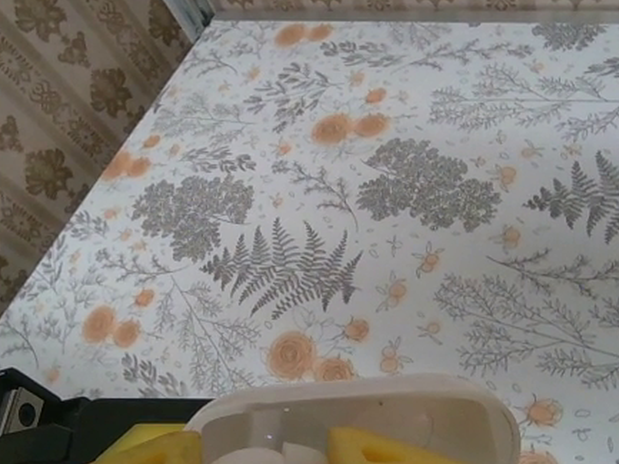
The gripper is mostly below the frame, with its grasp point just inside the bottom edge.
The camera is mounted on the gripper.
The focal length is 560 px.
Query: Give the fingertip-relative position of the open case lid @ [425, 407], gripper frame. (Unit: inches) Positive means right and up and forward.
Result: 1.1, 0.2, 0.3
